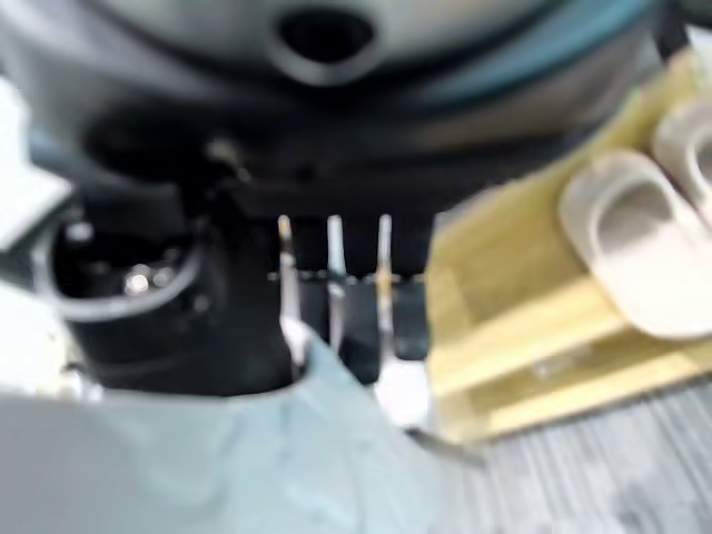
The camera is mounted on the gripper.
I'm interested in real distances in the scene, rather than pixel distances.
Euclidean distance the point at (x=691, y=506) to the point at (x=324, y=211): 613 mm
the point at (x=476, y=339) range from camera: 461 mm
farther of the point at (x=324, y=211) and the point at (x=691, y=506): The point at (x=691, y=506)
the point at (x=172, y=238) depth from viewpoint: 62 mm
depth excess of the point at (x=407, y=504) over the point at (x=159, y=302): 46 mm
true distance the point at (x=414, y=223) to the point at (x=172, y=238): 74 mm
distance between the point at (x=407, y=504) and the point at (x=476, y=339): 391 mm
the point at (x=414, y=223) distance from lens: 112 mm
